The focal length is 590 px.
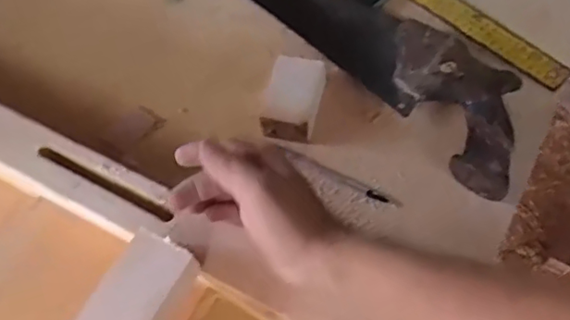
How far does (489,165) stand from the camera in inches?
21.97

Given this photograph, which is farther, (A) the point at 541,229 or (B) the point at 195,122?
(A) the point at 541,229

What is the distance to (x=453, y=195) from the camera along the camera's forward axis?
56.4cm

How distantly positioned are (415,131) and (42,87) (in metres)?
0.43

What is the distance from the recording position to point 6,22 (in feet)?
2.39

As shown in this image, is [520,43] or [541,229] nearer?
[520,43]

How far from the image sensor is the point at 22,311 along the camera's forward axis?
1.739ft

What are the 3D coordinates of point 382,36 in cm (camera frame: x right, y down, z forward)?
(10.6, -13.5, 64.5)

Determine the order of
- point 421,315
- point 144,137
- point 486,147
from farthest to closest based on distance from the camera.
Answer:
point 144,137 > point 486,147 > point 421,315

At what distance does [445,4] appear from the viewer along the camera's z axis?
0.67m

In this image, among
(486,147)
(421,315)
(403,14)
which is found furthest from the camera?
(403,14)

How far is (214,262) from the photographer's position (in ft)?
1.61

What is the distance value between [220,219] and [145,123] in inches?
7.81

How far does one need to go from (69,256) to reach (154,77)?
0.783 ft

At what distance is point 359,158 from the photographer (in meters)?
0.60

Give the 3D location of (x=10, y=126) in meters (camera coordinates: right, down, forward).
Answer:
(-0.261, -0.032, 0.563)

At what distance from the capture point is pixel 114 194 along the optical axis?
1.719 ft

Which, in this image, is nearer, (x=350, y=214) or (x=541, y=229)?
(x=350, y=214)

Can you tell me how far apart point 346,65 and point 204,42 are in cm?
17.5

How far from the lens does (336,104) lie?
0.63 meters

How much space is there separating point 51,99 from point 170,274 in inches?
12.94

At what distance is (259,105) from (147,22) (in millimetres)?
203

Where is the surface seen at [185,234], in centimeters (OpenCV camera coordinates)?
(-8.3, 6.2, 49.7)
